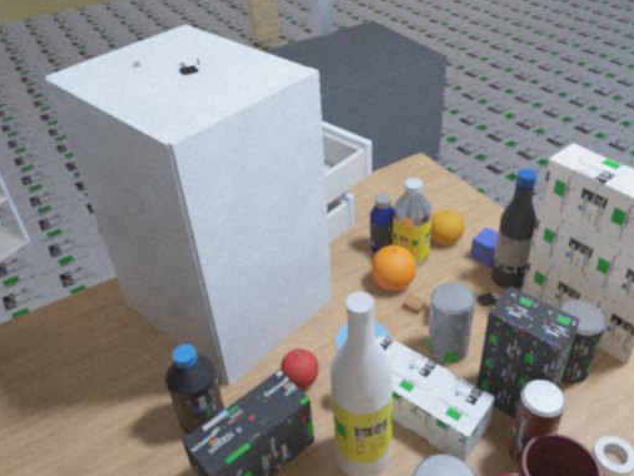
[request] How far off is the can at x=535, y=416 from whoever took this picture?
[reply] Roughly 73.2cm from the viewpoint.
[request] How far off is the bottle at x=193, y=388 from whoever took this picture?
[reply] Roughly 82.2cm from the viewpoint.
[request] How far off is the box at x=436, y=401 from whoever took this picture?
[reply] Roughly 82.4cm from the viewpoint.
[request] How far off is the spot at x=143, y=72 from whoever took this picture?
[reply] Roughly 82.0cm from the viewpoint.
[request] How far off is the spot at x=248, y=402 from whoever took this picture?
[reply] Roughly 80.4cm from the viewpoint.
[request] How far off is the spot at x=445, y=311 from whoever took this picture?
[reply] Roughly 87.7cm from the viewpoint.
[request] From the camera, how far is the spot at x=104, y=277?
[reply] I'd estimate 219.9cm.
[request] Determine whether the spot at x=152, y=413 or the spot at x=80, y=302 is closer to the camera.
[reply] The spot at x=152, y=413, by the look of it.
